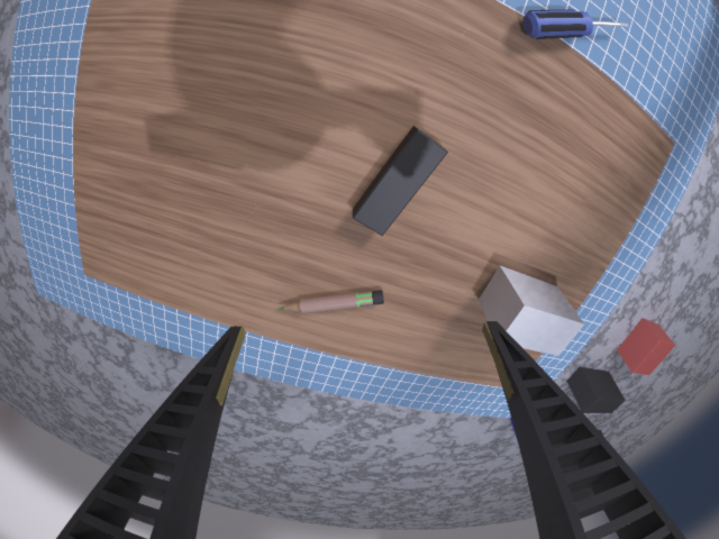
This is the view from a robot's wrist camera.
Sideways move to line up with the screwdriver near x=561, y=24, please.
Maybe 13 centimetres right.
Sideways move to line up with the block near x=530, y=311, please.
Maybe 13 centimetres right.
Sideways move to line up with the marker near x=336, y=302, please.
Maybe 2 centimetres left.
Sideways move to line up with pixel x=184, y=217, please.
Maybe 14 centimetres left.
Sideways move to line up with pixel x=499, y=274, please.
Maybe 12 centimetres right.
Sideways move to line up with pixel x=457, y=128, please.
Maybe 7 centimetres right.
